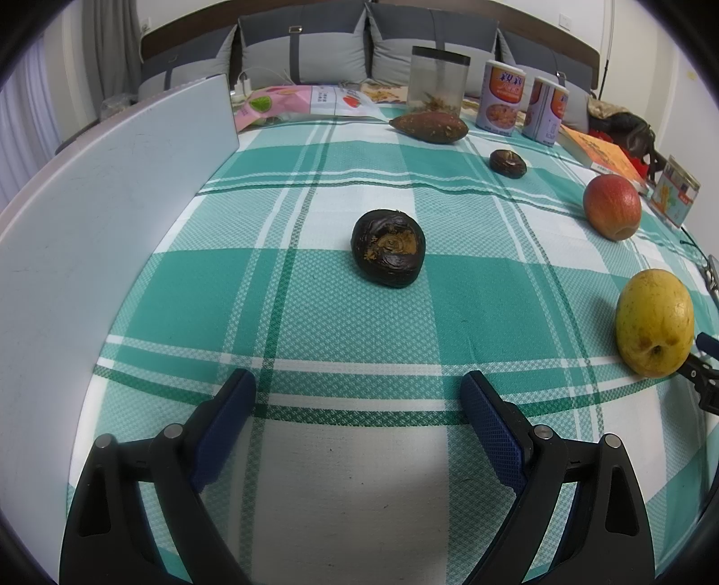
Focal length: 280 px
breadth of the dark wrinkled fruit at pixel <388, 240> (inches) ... 1.5
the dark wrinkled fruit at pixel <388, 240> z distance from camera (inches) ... 5.4
